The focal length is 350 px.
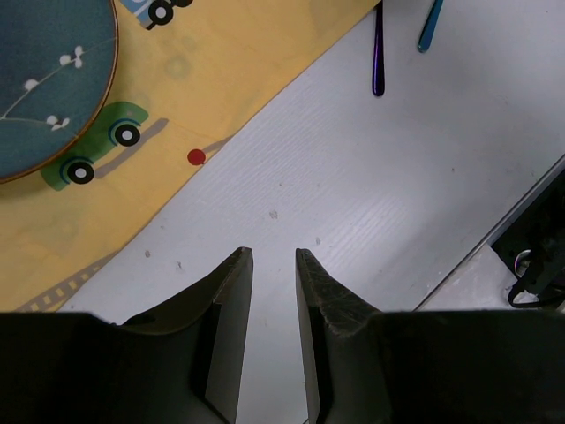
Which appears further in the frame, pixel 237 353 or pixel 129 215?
pixel 129 215

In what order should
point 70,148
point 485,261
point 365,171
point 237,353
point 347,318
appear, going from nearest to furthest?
point 347,318 → point 237,353 → point 70,148 → point 365,171 → point 485,261

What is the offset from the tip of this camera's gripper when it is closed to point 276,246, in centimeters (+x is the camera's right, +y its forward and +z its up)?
(-0.1, 14.9, -1.0)

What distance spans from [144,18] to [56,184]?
0.145 meters

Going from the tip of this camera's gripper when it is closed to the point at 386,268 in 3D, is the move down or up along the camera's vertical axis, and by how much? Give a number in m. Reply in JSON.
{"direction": "down", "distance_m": 0.031}

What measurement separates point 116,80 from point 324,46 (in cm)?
17.3

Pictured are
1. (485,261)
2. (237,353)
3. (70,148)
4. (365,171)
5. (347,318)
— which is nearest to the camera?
(347,318)

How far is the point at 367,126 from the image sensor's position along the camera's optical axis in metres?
0.310

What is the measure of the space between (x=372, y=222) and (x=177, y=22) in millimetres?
233

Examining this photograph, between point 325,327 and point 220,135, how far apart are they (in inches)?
9.50

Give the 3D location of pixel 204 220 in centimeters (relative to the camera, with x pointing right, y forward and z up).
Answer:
(-6.7, 28.5, -0.3)

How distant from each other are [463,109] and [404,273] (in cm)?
16.7

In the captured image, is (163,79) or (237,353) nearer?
(237,353)

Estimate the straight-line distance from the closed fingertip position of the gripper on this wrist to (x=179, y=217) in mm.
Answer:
155

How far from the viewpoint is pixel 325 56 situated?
0.980 ft

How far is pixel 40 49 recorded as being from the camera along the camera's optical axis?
0.809ft

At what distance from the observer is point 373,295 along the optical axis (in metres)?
0.319

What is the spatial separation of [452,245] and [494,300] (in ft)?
0.245

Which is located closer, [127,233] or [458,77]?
[127,233]

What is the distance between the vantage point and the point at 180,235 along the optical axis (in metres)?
0.282

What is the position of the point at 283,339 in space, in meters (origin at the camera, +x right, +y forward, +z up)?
(-0.001, 0.304, -0.108)

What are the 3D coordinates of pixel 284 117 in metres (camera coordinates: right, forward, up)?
(0.000, 0.294, 0.084)

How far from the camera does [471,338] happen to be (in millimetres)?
32

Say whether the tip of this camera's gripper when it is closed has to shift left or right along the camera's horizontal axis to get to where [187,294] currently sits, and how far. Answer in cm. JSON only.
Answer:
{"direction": "left", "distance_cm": 2.0}

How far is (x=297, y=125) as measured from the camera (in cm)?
29.7

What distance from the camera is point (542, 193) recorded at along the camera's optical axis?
346mm

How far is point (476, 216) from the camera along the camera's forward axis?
337mm
